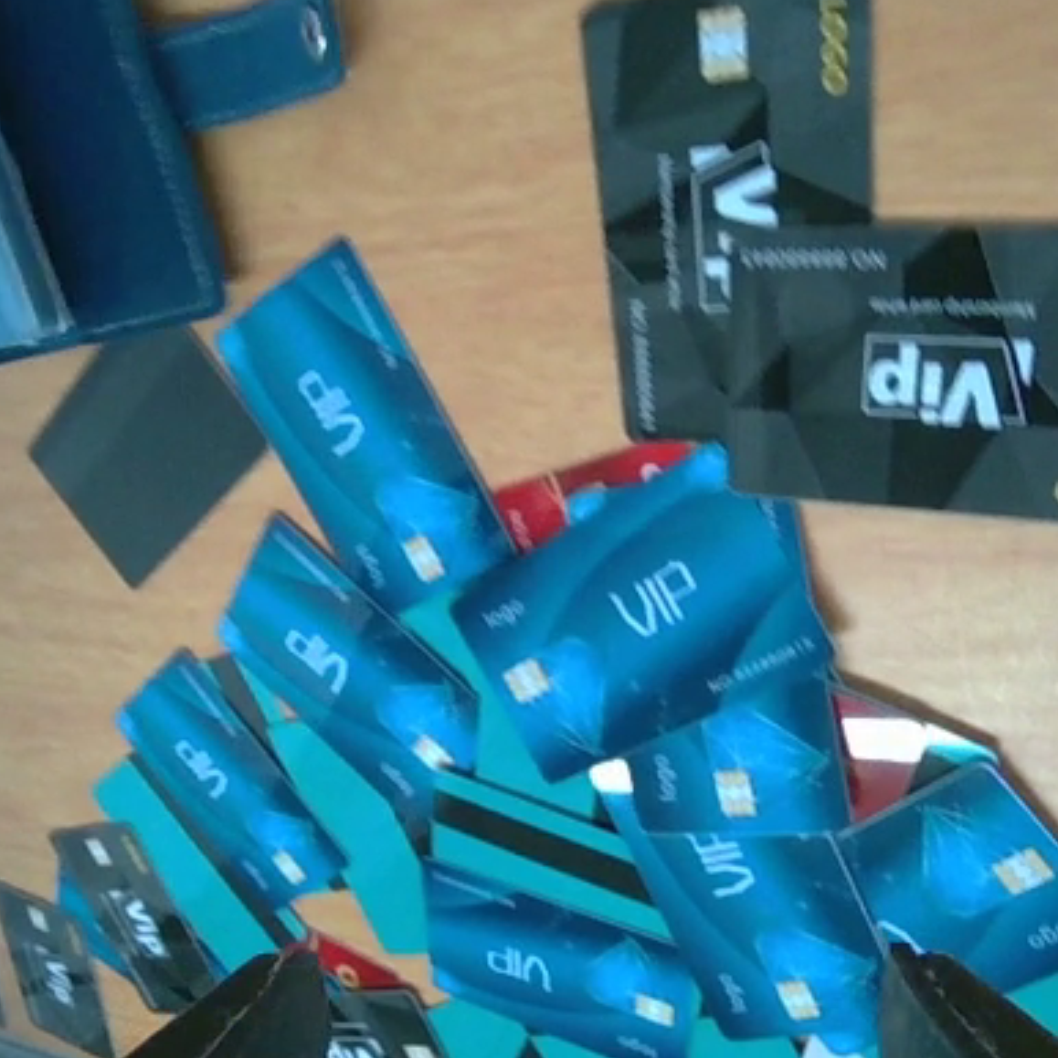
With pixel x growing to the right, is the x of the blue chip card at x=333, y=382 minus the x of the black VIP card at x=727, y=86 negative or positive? negative
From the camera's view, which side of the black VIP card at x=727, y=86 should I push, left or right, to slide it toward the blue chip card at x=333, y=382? right
